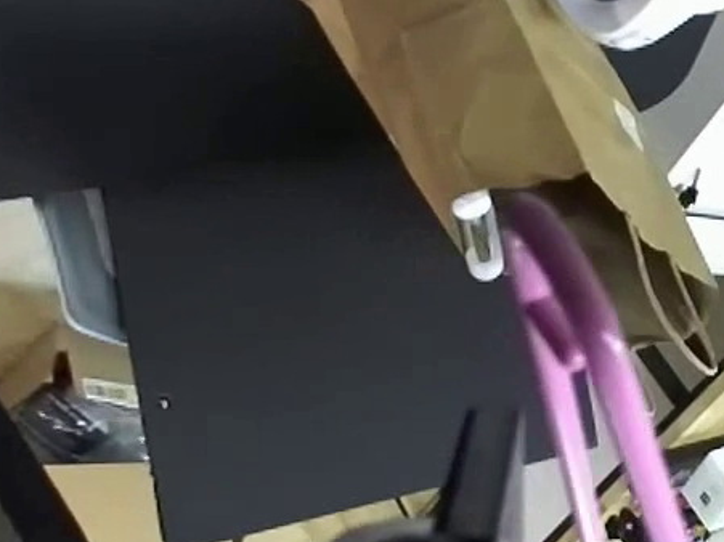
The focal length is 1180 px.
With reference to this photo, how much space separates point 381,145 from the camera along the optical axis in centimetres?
104.1

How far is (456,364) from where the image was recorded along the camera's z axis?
1051 mm

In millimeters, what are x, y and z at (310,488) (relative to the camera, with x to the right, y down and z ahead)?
(-40, 179, 990)

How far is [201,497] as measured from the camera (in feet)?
3.142

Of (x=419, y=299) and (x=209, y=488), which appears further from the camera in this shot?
(x=419, y=299)

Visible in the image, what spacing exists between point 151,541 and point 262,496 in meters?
1.278

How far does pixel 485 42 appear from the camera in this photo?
2.419 ft

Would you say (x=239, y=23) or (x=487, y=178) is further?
(x=239, y=23)

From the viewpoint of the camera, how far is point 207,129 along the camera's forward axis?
94.1 centimetres

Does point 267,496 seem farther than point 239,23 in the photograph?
Yes

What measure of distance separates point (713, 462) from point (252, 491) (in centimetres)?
133.8

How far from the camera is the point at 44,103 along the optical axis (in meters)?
0.865

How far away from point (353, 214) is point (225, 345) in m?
0.158

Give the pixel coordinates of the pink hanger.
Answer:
(639, 449)

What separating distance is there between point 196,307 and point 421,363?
0.194m

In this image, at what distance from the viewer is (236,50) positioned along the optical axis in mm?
893

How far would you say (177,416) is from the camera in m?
0.961

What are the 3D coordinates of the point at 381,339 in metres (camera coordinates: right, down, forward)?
(0.018, 0.059, 1.030)
